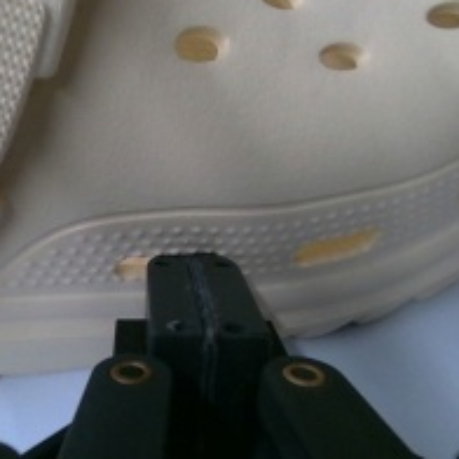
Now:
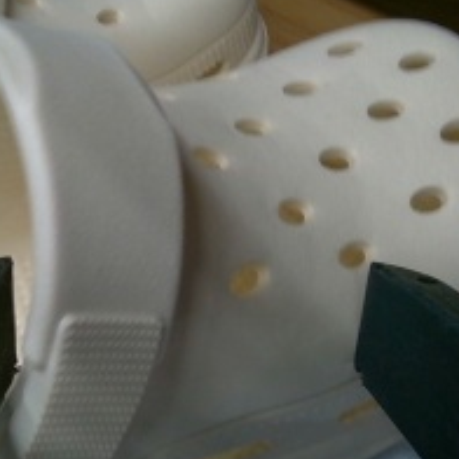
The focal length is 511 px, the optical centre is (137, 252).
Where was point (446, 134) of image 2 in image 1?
out of view
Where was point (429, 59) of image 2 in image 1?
out of view
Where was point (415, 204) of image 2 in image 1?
[433, 18]
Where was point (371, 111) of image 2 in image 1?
out of view
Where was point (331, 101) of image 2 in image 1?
out of view
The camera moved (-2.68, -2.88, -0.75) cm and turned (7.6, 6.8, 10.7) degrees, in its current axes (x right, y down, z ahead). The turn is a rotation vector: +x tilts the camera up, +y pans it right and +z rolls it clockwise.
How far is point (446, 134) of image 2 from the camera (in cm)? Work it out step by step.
Match in image 1: out of view, so can't triangulate
Depth by eye: about 12.5 cm
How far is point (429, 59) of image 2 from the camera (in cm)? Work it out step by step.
Match in image 1: out of view, so can't triangulate
Depth by eye: about 13.5 cm
